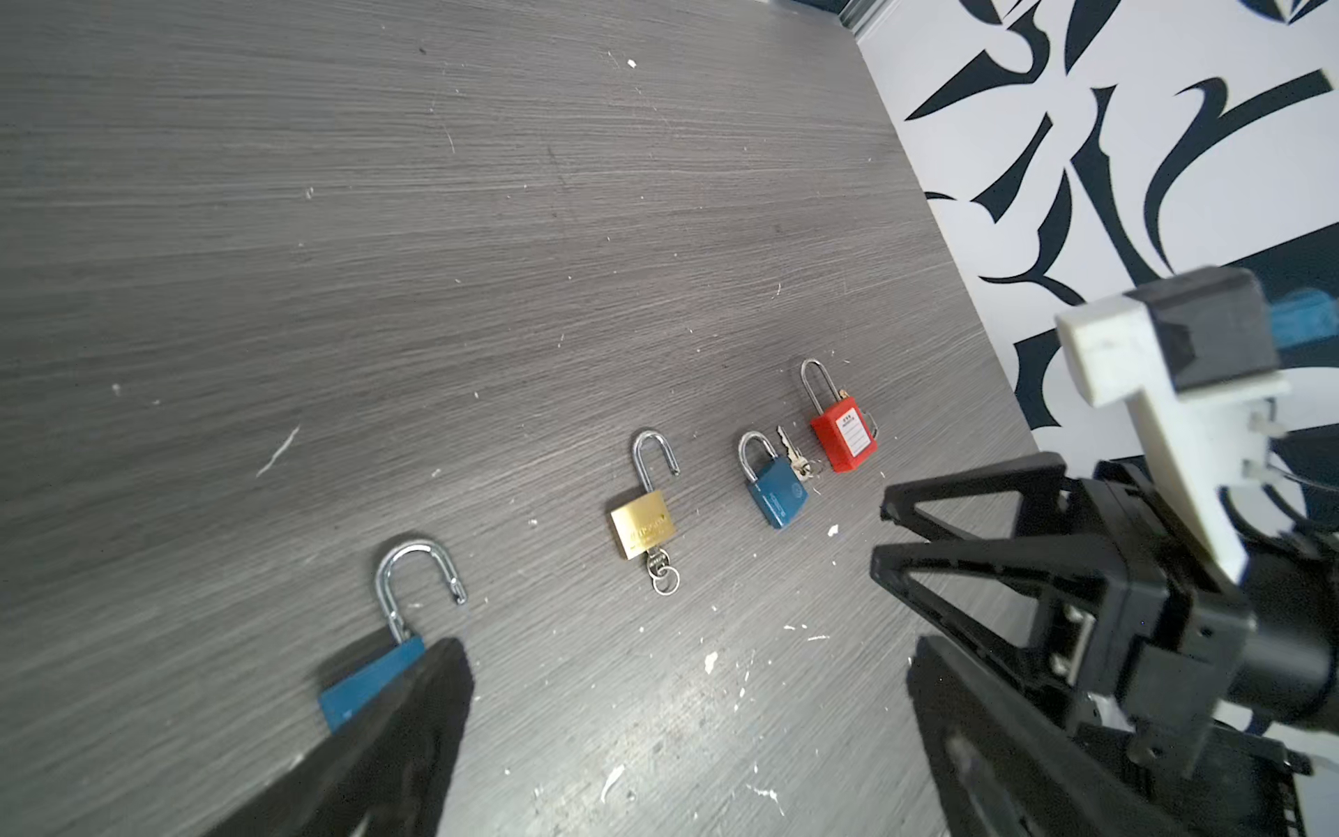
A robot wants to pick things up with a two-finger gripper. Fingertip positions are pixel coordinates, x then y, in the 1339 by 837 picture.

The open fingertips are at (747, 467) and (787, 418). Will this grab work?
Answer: No

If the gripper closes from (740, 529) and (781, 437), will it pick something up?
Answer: Yes

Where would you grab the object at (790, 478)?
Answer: [[725, 497], [813, 492]]

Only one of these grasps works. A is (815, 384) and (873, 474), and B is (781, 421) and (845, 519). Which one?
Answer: A

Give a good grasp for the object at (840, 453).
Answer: [[818, 393], [856, 480]]

